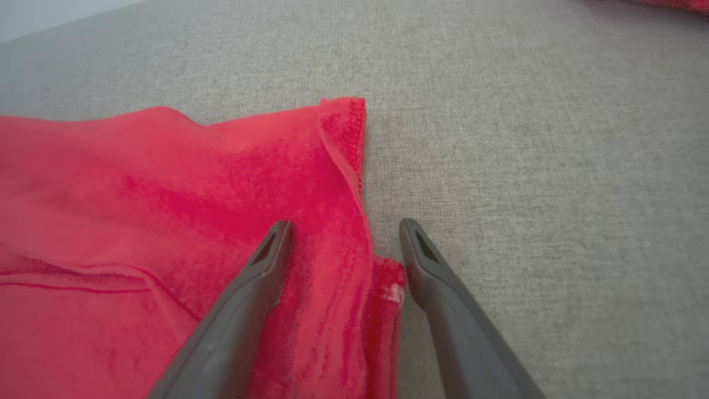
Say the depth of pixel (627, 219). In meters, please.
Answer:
The camera is 0.095 meters from pixel (627, 219).
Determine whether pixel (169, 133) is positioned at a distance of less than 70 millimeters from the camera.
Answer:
no
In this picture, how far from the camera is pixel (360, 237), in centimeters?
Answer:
It's roughly 10.1 centimeters from the lens.
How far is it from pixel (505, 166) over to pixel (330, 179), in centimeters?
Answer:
7.3 centimeters or so.
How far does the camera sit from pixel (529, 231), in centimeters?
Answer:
9.9 centimeters from the camera.
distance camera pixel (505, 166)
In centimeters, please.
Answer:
About 11.1 centimeters from the camera.
